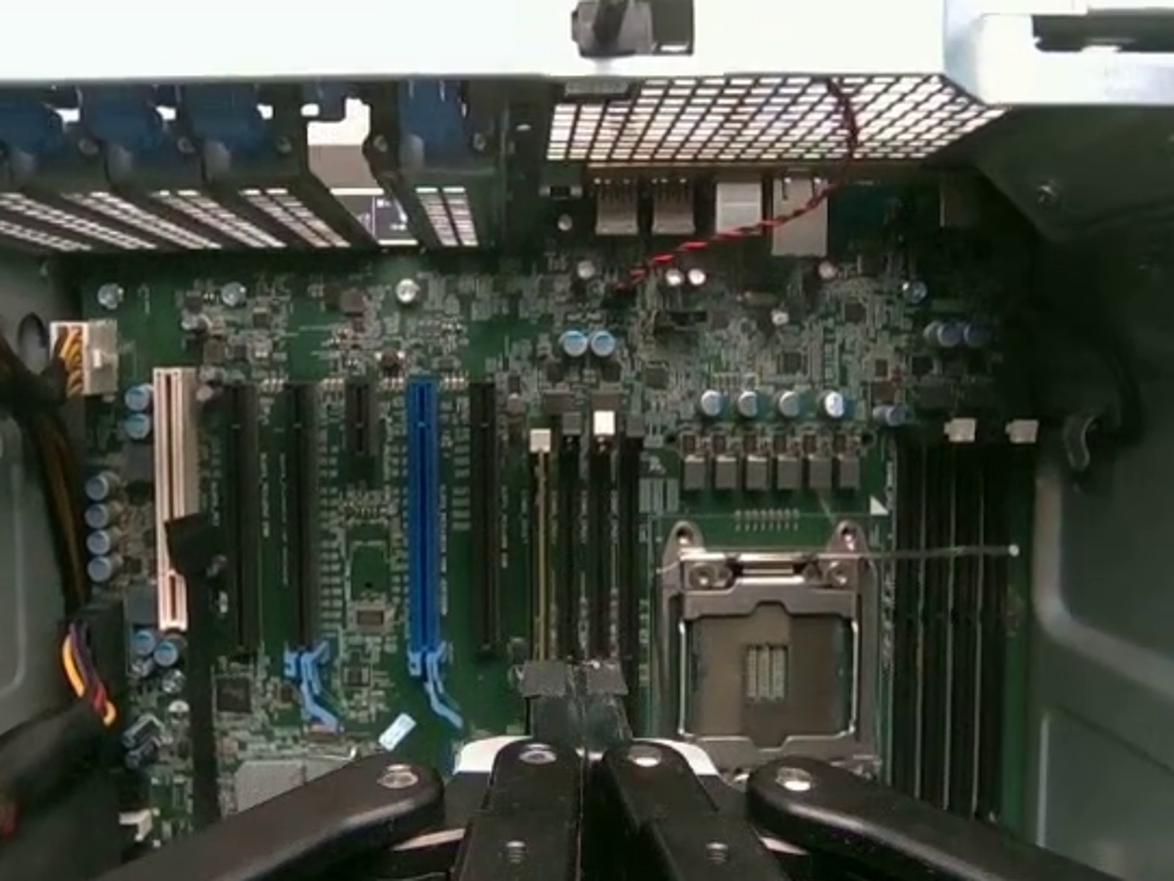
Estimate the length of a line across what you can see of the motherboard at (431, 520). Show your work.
Actual span ≈ 27.2 cm
Endpoints: (92, 551), (896, 478)
Span in the image = √((896 - 92)² + (551 - 478)²) = 807 px
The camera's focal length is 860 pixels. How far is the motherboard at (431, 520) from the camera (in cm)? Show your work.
Depth = focal length × actual span / span in the image = 860 × 27.2 / 807 = 29.0 cm
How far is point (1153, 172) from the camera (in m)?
0.187
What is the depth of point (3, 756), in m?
0.225
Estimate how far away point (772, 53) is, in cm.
13.6
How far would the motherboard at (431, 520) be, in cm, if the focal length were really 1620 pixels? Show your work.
Depth = focal length × actual span / span in the image = 1620 × 27.2 / 807 = 54.6 cm
